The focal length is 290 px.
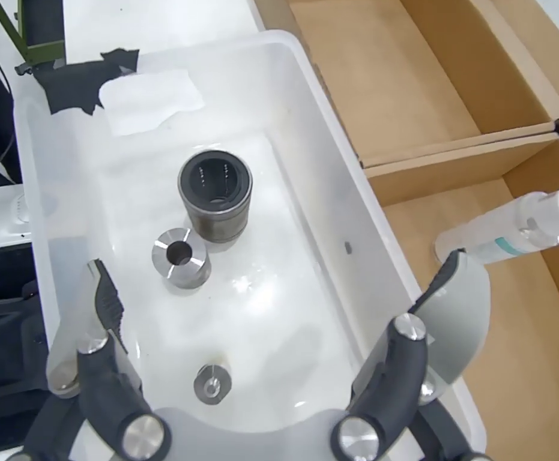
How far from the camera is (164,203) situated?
0.851 feet

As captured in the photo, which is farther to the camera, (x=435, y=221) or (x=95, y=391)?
(x=435, y=221)

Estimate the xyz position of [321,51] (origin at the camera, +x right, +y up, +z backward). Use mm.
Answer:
(47, 210, -344)

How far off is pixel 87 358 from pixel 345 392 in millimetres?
216

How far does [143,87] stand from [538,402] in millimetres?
422

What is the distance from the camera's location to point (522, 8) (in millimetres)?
441

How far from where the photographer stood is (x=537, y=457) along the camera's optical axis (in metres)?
0.228

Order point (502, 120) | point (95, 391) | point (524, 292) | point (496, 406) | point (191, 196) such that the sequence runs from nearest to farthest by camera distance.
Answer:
point (95, 391)
point (191, 196)
point (496, 406)
point (524, 292)
point (502, 120)

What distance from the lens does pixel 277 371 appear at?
230 mm

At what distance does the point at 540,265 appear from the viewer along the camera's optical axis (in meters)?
0.289

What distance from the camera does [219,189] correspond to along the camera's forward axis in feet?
0.803

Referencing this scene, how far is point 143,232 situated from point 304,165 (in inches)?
6.03

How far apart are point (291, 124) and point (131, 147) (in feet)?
0.476

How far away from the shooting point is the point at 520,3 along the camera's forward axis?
1.455 ft

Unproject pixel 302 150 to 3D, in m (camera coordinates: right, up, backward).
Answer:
(0.016, 0.066, -0.243)

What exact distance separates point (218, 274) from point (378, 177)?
0.502 feet

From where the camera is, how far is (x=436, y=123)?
331mm

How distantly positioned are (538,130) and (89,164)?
0.410 meters

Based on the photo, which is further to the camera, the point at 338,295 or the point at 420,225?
the point at 420,225

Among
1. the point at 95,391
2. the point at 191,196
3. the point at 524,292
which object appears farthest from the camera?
the point at 524,292

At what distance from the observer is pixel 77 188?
0.737 ft

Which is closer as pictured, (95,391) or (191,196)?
(95,391)

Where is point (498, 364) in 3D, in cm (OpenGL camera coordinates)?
(19.5, -11.9, -25.0)
